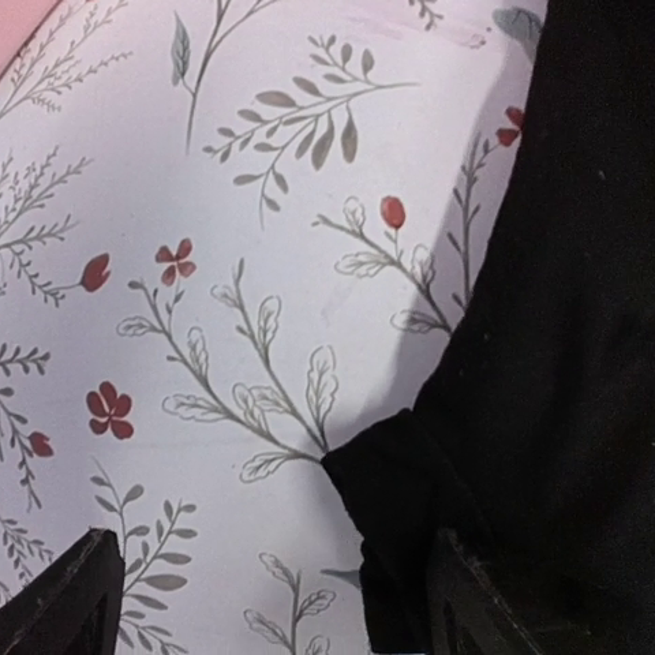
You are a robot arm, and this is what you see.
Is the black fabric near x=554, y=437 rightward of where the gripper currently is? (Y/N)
Y
